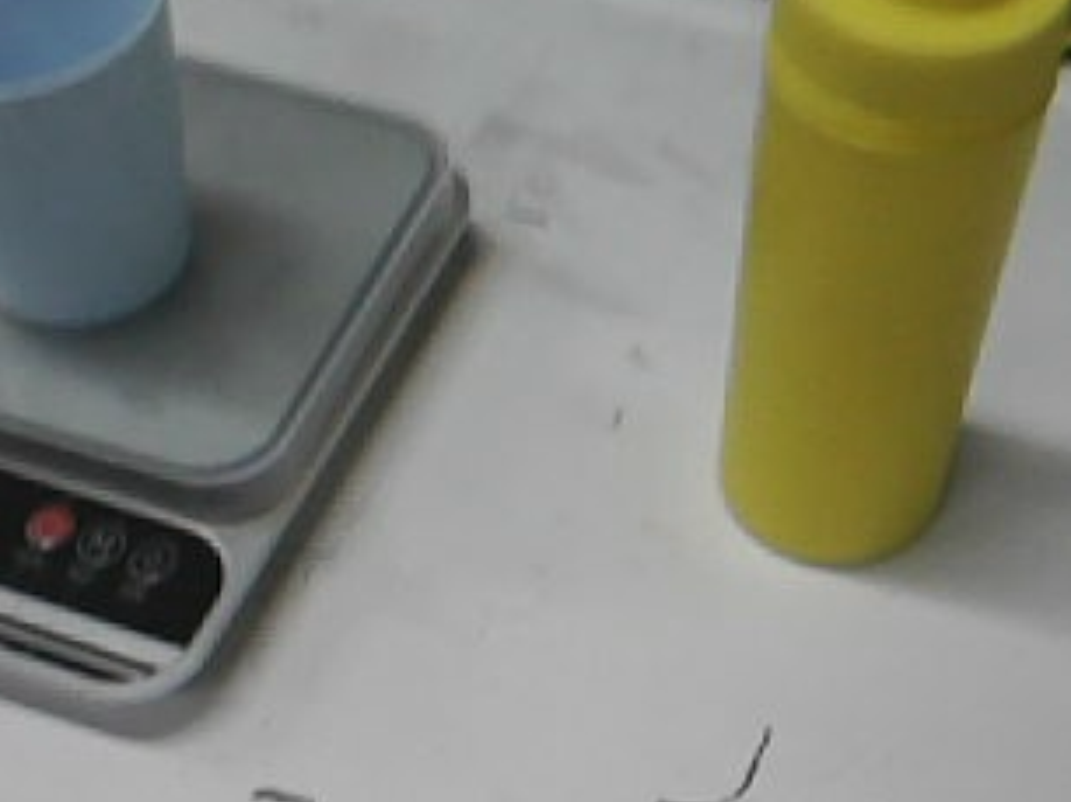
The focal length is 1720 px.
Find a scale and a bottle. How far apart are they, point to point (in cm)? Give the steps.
Scale: pixel (43, 516), depth ~ 44.0 cm
Bottle: pixel (922, 15), depth ~ 33.8 cm
Offset across the image ~ 22.7 cm
Depth offset = 44.0 - 33.8 = 10.2 cm
Straight-line distance = sqrt(offset across the image**2 + depth offset**2) = sqrt(22.7**2 + 10.2**2) = 24.9 cm
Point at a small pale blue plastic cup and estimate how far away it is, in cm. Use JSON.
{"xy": [5, 19], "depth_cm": 43.2}
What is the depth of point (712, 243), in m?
0.540
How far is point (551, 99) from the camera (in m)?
0.576
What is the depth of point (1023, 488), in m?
0.488
